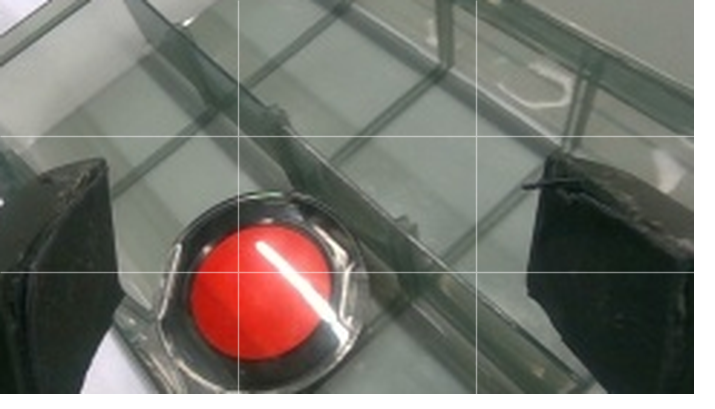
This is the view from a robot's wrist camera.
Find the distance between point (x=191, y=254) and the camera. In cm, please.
The estimated depth of point (x=191, y=254) from the camera is 18.1 cm.
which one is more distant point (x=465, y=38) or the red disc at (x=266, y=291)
Checking point (x=465, y=38) against the red disc at (x=266, y=291), the farther from the camera turns out to be point (x=465, y=38).
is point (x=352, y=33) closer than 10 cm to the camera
no
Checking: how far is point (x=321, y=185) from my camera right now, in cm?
From the look of it, point (x=321, y=185) is 17.2 cm from the camera.
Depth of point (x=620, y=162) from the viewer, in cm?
The camera is separated from point (x=620, y=162) by 18.8 cm.
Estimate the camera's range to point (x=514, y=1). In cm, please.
From where the picture was taken, point (x=514, y=1) is about 16.8 cm away.
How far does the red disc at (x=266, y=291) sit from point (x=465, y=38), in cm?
The straight-line distance between point (x=465, y=38) and the red disc at (x=266, y=291) is 10.0 cm.
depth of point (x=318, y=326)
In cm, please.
Looking through the camera, point (x=318, y=326) is about 16.7 cm away.
